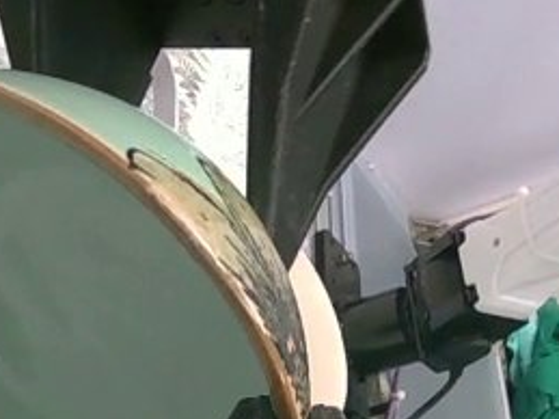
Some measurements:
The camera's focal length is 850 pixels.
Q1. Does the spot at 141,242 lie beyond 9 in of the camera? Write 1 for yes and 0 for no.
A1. 0

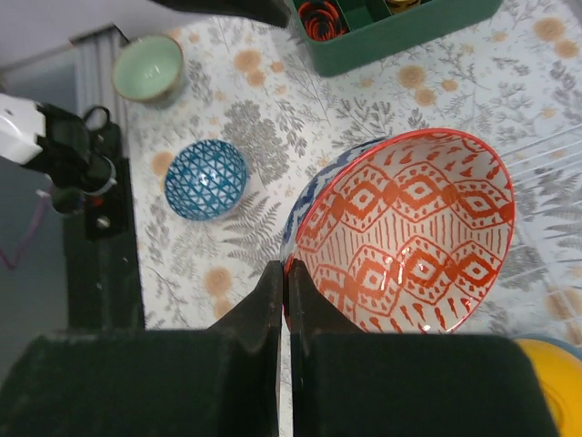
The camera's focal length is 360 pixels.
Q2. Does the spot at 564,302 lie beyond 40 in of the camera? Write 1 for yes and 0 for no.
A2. 0

